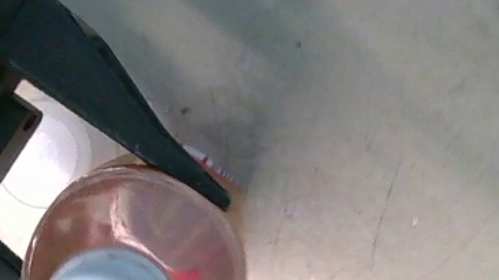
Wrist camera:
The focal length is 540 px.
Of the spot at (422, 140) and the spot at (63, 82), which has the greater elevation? the spot at (63, 82)
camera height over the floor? 286 millimeters
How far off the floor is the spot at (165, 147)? 138 millimeters
